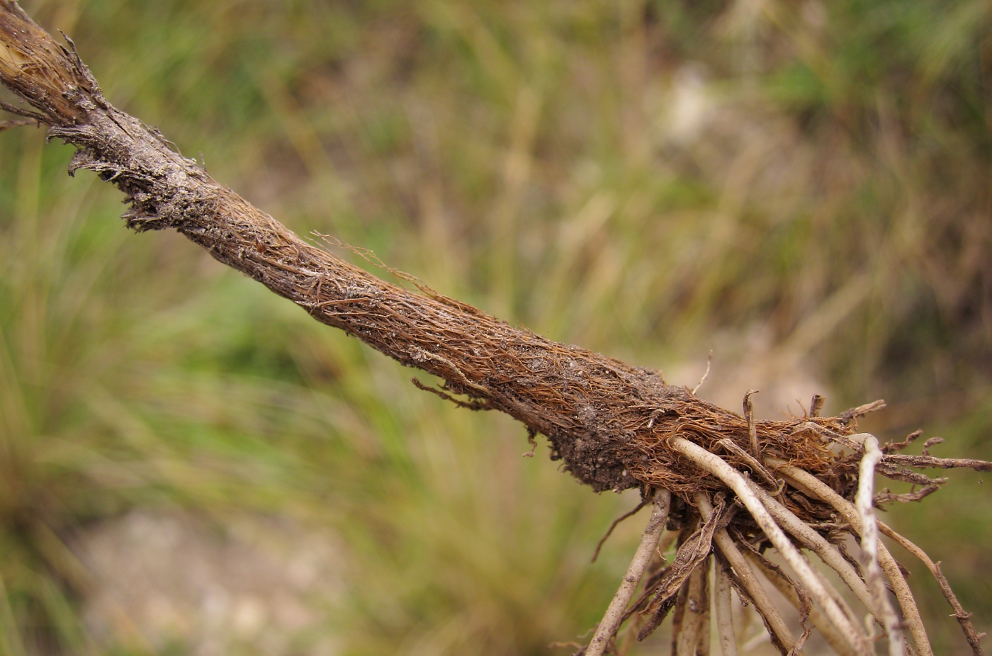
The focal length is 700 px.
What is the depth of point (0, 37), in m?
0.12
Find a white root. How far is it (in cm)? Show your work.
Pixel: (872, 542)
Opposite edges: (860, 435), (890, 655)
Span in the image = √((890 - 860)² + (655 - 435)²) = 222 px
True span ≈ 3.8 cm
Depth = focal length · true span / span in the image = 700 · 3.8 / 222 = 12.0 cm
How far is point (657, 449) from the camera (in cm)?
14.4
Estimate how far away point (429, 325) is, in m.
0.14
